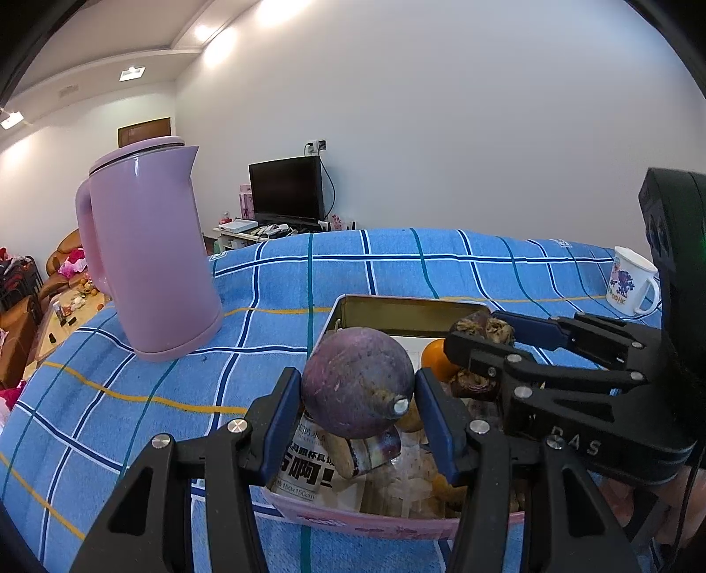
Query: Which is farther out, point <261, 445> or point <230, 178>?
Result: point <230, 178>
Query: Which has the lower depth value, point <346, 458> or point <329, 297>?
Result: point <346, 458>
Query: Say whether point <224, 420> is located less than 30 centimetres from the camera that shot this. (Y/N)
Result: Y.
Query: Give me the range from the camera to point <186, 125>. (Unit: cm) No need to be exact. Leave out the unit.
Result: 254
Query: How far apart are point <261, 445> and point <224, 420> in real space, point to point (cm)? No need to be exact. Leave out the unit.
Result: 14
